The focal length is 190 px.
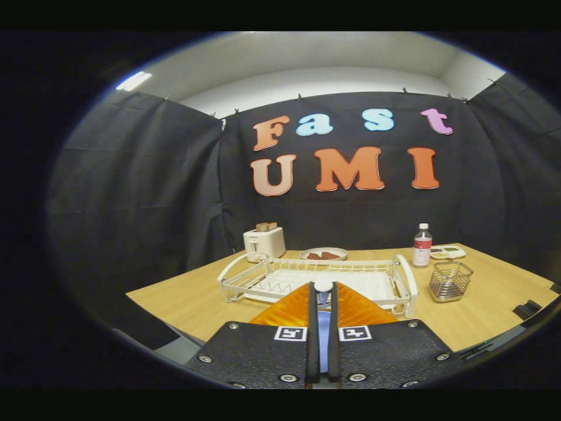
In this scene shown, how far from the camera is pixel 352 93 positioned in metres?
0.863

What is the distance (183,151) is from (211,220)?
50.3 centimetres

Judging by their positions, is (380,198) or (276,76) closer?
(380,198)

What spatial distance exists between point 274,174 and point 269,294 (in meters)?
0.804

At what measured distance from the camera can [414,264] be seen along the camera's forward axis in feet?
1.595

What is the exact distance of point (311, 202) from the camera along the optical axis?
3.109 ft

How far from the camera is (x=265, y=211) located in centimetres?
105.6

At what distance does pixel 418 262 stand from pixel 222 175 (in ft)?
3.844

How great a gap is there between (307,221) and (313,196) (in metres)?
0.145

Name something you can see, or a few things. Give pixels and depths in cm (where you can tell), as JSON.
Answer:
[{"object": "table", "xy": [184, 298], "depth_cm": 43.2}, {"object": "orange plate", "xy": [289, 310]}]

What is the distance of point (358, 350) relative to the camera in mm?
51

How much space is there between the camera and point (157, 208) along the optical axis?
83.6cm

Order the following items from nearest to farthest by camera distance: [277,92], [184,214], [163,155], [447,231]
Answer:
[447,231] → [163,155] → [184,214] → [277,92]

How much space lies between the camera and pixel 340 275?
53.7 cm

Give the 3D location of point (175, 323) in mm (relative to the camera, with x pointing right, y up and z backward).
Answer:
(-240, -260, -287)

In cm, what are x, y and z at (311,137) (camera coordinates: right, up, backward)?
(15.0, 45.6, -95.7)

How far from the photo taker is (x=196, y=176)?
1068mm

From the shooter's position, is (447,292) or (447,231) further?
(447,231)
